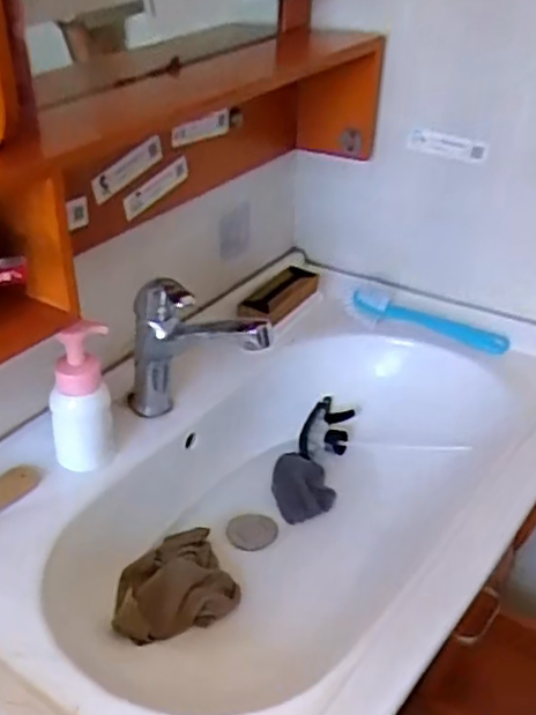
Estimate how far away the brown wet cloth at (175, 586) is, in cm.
81.5
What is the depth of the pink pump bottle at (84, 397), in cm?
78.2
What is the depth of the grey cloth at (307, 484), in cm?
93.1
